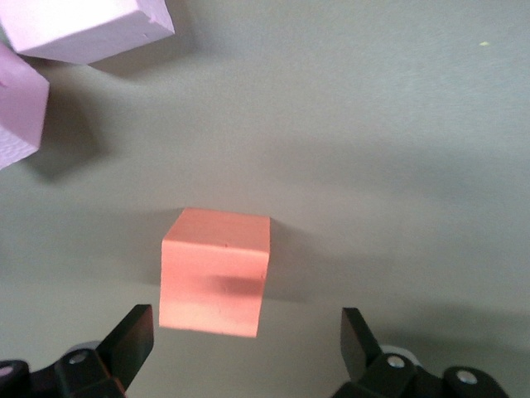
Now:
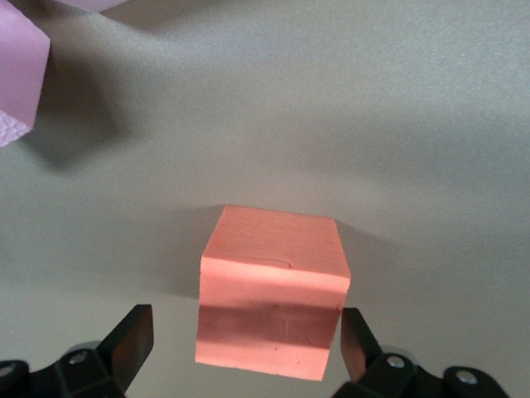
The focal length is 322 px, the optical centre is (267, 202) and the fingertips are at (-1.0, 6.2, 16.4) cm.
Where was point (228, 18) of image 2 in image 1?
[183, 69]
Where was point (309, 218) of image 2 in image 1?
[249, 216]
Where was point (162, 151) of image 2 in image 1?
[135, 166]
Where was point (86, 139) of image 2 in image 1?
[74, 157]
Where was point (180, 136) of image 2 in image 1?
[149, 154]
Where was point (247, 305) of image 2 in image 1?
[196, 276]
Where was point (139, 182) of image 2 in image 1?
[116, 190]
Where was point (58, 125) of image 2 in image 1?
[52, 147]
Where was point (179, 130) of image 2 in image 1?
[148, 150]
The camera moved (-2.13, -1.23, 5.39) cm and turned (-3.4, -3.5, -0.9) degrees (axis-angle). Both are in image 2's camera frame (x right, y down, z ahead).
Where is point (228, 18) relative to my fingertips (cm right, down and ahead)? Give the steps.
Match in image 1: (183, 69)
Lens distortion: small
With the camera's turn undone = (183, 69) rotated by (3.4, 3.5, 0.9) degrees = (204, 47)
Parallax in y = 47 - 18 = 29 px
Pixels from centre = 47 - 202 = -155 px
Depth = (focal length * move down - pixels from centre * move ahead) / parallax = (322 * (-1.23) - (-155) * 5.39) / 29 = (-396.06 - (-835.45)) / 29 = 439.39 / 29 = 15.2 cm
Right of the camera = (x - centre x) * depth / focal length = (228 - 267) * 15.2 / 322 = -1.8 cm
Down from the camera = (y - centre y) * depth / focal length = (18 - 202) * 15.2 / 322 = -8.7 cm
From the fingertips = (right, down, depth) - fingertips = (-1.8, -8.7, 15.2) - (-1.0, 6.2, 16.4) = (-0.8, -14.9, -1.2) cm
Would the fingertips close on that exact spot? no
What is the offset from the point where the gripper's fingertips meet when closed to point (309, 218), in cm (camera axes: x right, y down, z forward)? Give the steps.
Match in image 1: (249, 216)
Lens distortion: small
With the camera's turn undone = (249, 216) rotated by (3.4, 3.5, 0.9) degrees = (269, 197)
Parallax in x = 269 - 309 = -40 px
Pixels from centre = 269 - 267 = 2 px
Depth = (focal length * move right - pixels from centre * move ahead) / parallax = (322 * (-2.13) - 2 * 5.39) / (-40) = (-685.86 - 10.78) / (-40) = -696.64 / (-40) = 17.4 cm
Right of the camera = (x - centre x) * depth / focal length = (309 - 267) * 17.4 / 322 = 2.3 cm
Down from the camera = (y - centre y) * depth / focal length = (218 - 202) * 17.4 / 322 = 0.9 cm
From the fingertips = (right, down, depth) - fingertips = (2.3, 0.9, 17.4) - (-1.0, 6.2, 16.4) = (3.3, -5.3, 1.0) cm
Would the fingertips close on that exact spot? no
